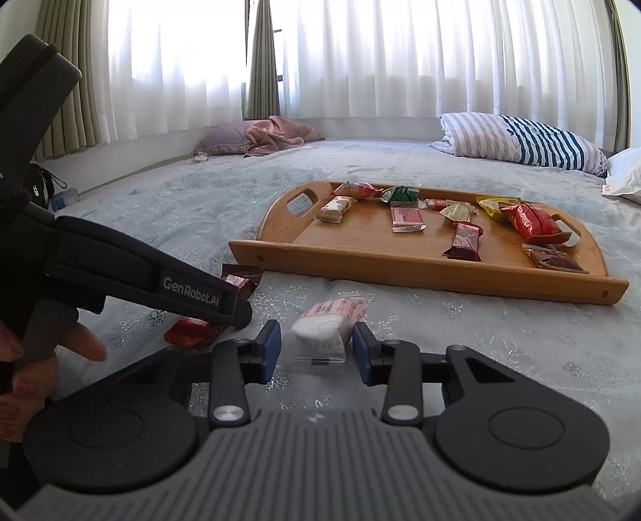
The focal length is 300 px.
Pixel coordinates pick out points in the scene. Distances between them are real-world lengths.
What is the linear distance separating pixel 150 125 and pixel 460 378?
51.86 inches

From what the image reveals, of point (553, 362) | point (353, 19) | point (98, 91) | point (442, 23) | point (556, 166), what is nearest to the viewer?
point (553, 362)

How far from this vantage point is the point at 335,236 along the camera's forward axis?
313 millimetres

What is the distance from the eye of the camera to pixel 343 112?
5.488 ft

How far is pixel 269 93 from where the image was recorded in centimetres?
160.7

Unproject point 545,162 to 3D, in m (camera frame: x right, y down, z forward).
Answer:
(0.995, -0.405, 0.983)

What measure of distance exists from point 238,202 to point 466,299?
35.3 centimetres

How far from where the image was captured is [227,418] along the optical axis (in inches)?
2.15

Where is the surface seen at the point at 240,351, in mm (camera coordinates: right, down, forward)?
(-25, 31, 92)

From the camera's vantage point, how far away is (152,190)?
631 mm

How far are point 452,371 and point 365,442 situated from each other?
0.131 feet

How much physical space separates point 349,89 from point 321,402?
181.4cm

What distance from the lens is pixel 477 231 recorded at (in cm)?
27.4

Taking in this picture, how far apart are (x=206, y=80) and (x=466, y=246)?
1.495m

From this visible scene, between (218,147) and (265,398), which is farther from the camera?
(218,147)

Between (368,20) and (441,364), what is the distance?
1.927m

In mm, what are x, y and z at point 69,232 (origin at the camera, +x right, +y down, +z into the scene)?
(-71, -7, 63)

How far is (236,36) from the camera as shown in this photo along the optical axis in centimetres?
138.3

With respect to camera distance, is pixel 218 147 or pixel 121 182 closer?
pixel 121 182

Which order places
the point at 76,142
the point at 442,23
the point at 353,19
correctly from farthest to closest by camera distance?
the point at 353,19
the point at 442,23
the point at 76,142

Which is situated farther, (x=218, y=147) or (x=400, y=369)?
(x=218, y=147)

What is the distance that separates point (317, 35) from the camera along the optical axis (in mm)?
1478

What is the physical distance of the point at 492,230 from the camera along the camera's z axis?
1.029ft
